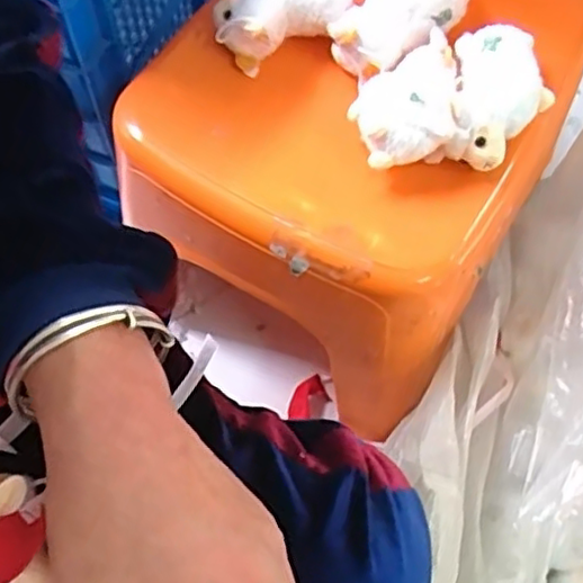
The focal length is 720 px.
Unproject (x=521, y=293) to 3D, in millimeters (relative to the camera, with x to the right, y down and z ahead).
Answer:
(240, 2, 755)

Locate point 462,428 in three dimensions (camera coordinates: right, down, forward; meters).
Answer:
(0.145, 0.116, 0.615)

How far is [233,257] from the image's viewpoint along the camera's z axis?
601mm

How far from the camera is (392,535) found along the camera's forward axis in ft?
1.088

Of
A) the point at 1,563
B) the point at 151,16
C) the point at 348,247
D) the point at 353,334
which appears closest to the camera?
the point at 1,563

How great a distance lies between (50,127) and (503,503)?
52.8 centimetres

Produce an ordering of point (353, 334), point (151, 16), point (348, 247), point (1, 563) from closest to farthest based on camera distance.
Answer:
point (1, 563)
point (348, 247)
point (353, 334)
point (151, 16)

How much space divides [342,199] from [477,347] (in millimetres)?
205

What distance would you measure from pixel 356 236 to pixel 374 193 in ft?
0.173

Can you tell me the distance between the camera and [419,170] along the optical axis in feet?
1.958

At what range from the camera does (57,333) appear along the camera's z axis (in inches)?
10.73

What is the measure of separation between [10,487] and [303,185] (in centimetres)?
35.8

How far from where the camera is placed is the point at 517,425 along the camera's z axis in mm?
678

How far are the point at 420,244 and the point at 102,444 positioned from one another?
35.9cm

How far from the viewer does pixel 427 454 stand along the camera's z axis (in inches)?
22.53

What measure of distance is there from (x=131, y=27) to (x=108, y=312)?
497mm

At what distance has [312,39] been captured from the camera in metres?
0.637

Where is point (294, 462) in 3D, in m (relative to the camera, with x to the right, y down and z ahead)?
(0.001, 0.081, 0.342)

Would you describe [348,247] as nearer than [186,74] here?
Yes

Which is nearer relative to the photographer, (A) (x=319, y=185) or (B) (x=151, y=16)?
(A) (x=319, y=185)

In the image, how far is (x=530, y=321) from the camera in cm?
71.8

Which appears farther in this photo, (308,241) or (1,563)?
(308,241)

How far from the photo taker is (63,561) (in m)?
0.239
